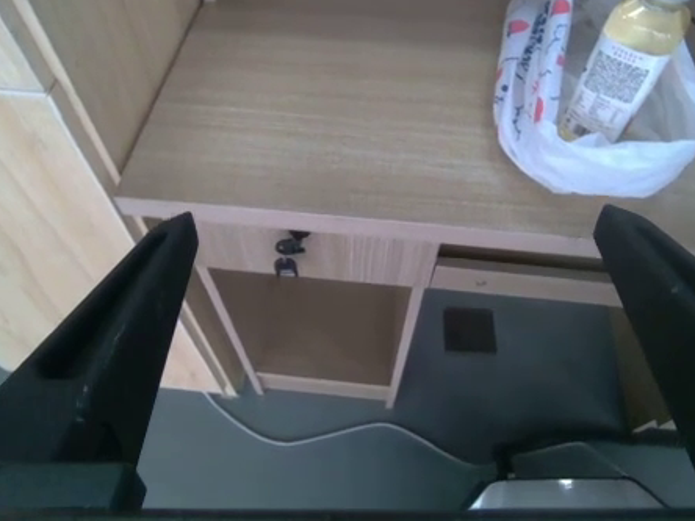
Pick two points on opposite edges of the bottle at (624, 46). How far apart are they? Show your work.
Real size ≈ 5.9 cm
Endpoints: (601, 32), (660, 69)
Size in pixels = sqrt((660 - 601)^2 + (69 - 32)^2) = 70 px
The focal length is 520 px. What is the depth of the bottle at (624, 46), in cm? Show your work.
Distance from the camera = focal length * real size / size in pixels = 520 * 5.9 / 70 = 43.8 cm
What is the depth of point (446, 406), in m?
1.10
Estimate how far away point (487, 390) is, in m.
1.11
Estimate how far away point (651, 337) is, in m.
0.11
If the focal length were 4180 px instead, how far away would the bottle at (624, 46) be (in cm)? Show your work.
Distance from the camera = focal length * real size / size in pixels = 4180 * 5.9 / 70 = 352.3 cm
